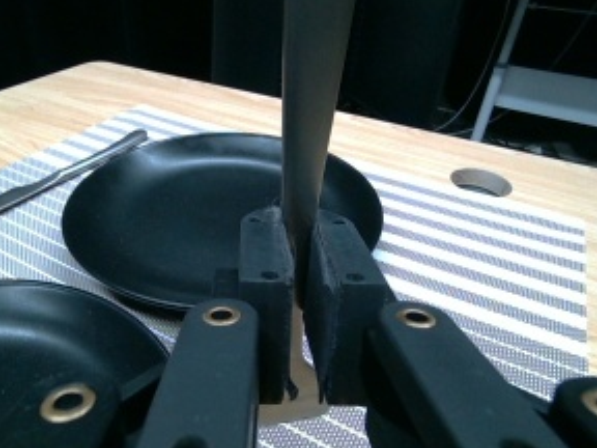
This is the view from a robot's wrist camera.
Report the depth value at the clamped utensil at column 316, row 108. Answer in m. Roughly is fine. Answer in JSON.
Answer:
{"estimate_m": 0.08}
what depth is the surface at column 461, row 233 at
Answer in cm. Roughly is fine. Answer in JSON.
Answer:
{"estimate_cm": 34}
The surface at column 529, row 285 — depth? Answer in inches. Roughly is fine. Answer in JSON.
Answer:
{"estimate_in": 12}
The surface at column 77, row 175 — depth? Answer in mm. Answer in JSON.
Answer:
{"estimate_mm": 369}
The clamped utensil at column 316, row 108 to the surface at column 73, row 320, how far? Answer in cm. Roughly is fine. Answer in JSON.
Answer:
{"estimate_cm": 18}
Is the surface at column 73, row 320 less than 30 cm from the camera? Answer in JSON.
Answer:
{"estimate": true}
